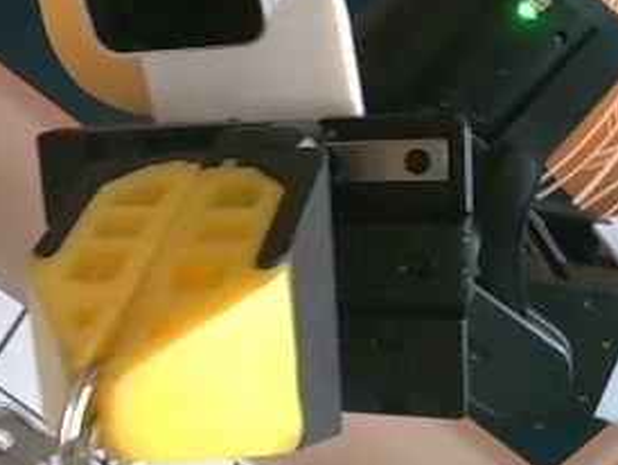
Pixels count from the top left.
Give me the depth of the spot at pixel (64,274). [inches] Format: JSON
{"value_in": 6.2}
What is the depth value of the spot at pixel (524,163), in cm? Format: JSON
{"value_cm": 27.6}
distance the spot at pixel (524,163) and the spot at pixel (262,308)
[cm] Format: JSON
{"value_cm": 15.2}
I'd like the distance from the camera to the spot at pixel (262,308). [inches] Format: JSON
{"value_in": 5.8}
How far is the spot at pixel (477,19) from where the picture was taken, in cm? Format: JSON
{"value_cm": 25.5}
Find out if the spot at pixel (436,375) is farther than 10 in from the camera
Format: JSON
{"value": false}
